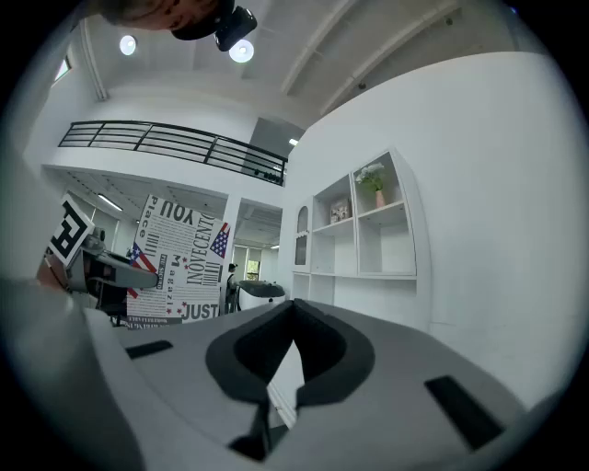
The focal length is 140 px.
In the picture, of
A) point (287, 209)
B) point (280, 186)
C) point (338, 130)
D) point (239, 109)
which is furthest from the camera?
point (239, 109)

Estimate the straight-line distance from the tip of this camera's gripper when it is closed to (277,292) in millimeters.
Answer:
1483

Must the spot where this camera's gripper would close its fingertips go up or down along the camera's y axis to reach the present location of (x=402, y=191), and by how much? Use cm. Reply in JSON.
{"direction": "up", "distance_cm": 22.6}

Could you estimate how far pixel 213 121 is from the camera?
2385mm

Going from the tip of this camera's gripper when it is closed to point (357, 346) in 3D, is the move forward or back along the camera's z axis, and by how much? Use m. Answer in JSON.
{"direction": "back", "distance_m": 0.057}

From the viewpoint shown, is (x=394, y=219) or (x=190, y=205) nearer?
(x=394, y=219)

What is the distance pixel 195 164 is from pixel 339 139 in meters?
2.15

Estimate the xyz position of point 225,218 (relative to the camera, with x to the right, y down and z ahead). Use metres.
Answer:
(-1.029, -0.207, 1.940)

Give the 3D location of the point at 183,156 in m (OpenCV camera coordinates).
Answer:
(-1.976, -1.343, 1.888)

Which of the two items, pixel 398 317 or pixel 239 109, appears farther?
pixel 239 109

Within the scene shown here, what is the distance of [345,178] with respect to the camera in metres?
0.86

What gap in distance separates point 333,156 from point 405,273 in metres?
1.31

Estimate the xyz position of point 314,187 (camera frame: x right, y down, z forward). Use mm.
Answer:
(230, -534, 1583)

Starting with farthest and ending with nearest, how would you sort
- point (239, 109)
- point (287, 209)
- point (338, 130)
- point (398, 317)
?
1. point (239, 109)
2. point (287, 209)
3. point (338, 130)
4. point (398, 317)

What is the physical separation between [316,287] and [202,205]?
3194 millimetres

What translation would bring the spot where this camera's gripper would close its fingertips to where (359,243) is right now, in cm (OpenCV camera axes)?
(33.7, 0.3, 56.2)

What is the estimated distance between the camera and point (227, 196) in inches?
81.95

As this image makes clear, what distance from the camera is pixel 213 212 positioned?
319.3cm

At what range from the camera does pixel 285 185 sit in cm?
247.4

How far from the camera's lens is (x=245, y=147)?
2.52 meters

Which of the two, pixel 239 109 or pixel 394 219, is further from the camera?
pixel 239 109

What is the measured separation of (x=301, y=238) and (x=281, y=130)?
3.51 meters

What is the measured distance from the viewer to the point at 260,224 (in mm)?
3511

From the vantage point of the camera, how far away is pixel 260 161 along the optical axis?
2.68m

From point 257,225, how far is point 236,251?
11.719 feet

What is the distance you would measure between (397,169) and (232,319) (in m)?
0.75

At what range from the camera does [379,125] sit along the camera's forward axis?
0.84m
